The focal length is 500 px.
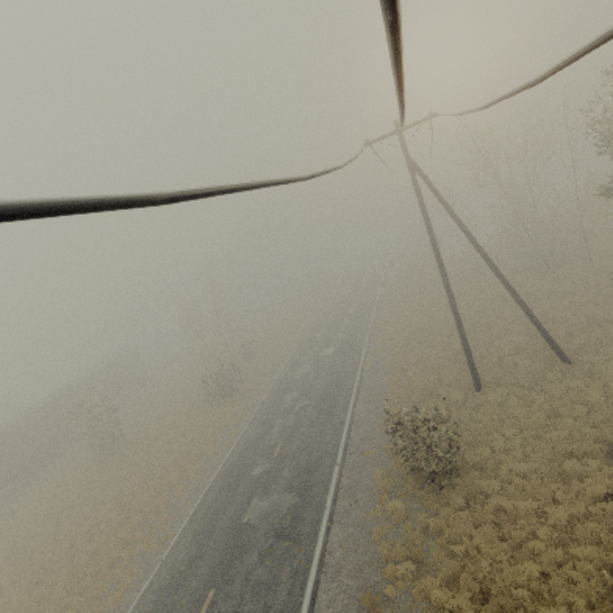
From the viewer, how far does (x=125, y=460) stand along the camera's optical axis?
33892 mm

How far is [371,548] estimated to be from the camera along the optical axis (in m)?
15.9

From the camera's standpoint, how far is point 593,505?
14315 millimetres

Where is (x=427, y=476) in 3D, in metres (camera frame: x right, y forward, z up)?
(3.95, 17.10, -5.74)

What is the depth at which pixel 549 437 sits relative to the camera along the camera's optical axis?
17553 mm

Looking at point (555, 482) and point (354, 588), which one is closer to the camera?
point (354, 588)

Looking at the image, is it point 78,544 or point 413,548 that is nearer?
point 413,548

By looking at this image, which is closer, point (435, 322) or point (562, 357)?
point (562, 357)

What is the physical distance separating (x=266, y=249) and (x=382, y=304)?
1065 inches

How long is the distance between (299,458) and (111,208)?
22566 mm

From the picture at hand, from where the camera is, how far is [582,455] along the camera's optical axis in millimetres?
16594

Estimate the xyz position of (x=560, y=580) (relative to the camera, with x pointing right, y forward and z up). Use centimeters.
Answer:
(589, 1225, -650)

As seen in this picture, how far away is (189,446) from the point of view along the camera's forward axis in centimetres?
3140

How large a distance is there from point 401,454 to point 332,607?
18.3 ft

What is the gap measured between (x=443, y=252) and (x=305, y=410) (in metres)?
34.5

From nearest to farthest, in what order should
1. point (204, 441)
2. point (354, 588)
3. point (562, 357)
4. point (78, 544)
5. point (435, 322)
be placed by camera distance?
point (354, 588), point (562, 357), point (78, 544), point (204, 441), point (435, 322)

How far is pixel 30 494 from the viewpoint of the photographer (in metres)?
34.9

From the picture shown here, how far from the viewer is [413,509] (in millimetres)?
17041

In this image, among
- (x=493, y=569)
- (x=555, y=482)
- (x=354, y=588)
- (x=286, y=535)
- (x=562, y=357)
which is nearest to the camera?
(x=493, y=569)

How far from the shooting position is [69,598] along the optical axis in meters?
19.4

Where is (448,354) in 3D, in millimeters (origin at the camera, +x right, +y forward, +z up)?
(7774, 29187, -2794)

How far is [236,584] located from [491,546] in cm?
809
